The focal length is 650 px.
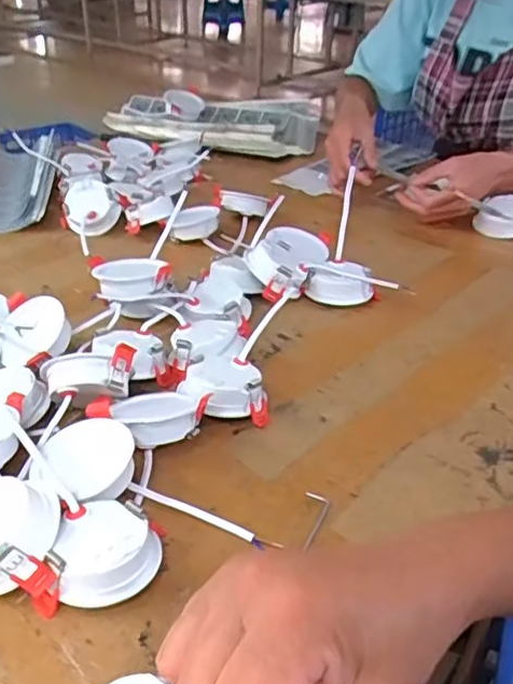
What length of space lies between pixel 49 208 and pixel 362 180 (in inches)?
16.28

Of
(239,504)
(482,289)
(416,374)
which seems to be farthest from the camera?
(482,289)

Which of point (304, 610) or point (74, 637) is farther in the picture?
point (74, 637)

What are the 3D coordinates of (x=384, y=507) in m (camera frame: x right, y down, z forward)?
(0.088, 0.115, 0.449)

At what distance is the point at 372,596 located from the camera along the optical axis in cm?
21.6

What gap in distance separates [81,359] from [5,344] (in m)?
0.12

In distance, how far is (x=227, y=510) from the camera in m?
0.44

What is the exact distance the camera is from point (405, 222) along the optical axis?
2.870 ft

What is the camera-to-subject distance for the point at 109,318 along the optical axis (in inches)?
24.50

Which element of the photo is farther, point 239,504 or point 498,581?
point 239,504

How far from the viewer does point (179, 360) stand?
1.849 ft

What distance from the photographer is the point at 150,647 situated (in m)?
0.34

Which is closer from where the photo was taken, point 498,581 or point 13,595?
point 498,581

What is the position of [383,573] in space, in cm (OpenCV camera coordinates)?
(4.4, 8.1, 22.4)

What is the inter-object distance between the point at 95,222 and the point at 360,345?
0.37m

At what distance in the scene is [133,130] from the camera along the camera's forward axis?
1103 mm

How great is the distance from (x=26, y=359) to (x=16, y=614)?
0.25 m

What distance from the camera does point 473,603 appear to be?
0.768 ft

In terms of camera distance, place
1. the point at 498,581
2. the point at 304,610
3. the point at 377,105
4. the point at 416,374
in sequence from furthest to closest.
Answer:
the point at 377,105, the point at 416,374, the point at 498,581, the point at 304,610

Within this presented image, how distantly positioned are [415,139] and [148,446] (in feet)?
2.73

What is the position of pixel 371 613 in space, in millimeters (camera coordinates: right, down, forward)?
(38, 90, 213)

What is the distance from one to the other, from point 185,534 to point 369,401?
20.5 cm

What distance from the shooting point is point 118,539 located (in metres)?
0.38
